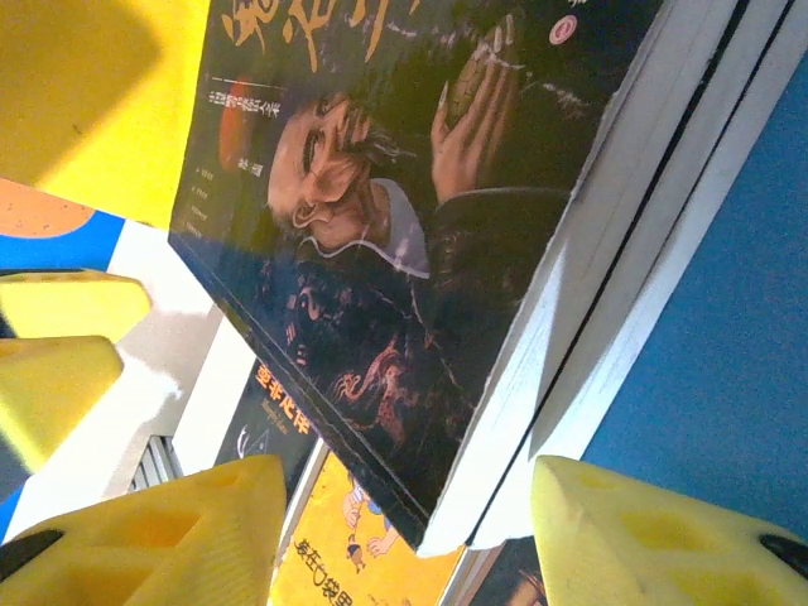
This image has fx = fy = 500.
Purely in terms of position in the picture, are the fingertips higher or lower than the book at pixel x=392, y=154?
In the picture, the fingertips appear lower than the book at pixel x=392, y=154.

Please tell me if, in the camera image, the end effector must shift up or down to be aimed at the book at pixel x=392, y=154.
The answer is up.

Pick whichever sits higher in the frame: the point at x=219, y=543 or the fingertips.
In the frame, the fingertips appear higher than the point at x=219, y=543.

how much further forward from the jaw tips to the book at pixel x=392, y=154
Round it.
Estimated 4 centimeters.

